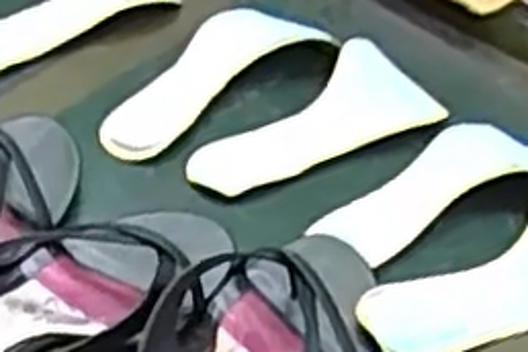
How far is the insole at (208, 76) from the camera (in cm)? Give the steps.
Opposite edges: (107, 152), (309, 26)
True size ≈ 15.5 cm
Apparent size = √((309 − 107)² + (152 − 26)²) = 238 px
Focal length ≈ 1220 px
Depth = focal length × true size ÷ apparent size = 1220 × 15.5 ÷ 238 = 79.5 cm
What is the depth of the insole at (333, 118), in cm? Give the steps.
Opposite edges: (187, 180), (424, 89)
True size ≈ 16.0 cm
Apparent size = √((424 − 187)² + (180 − 89)²) = 254 px
Depth = focal length × true size ÷ apparent size = 1220 × 16.0 ÷ 254 = 76.9 cm
